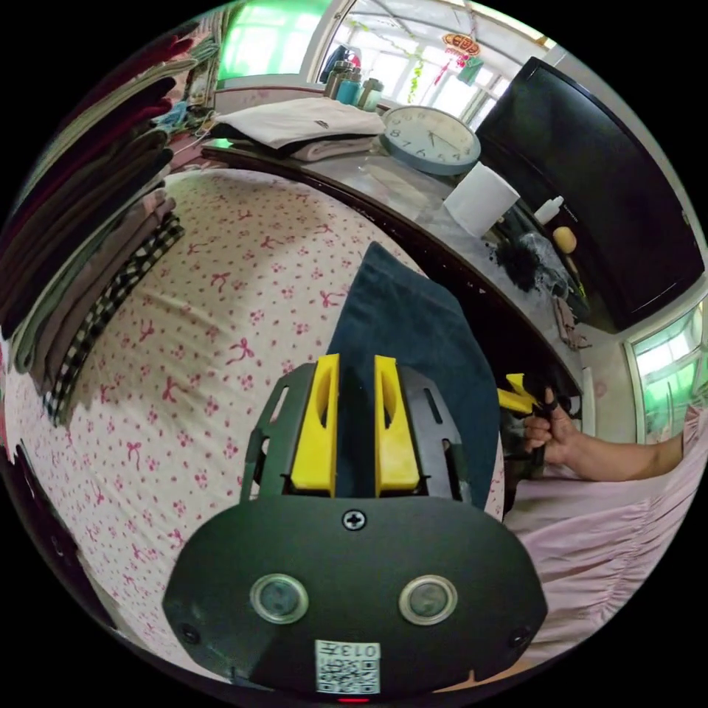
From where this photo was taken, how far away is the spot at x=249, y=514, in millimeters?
45
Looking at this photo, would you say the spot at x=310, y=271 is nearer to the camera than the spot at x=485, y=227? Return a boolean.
true
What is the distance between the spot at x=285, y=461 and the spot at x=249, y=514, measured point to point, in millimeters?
23
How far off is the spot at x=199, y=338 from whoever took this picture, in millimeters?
199
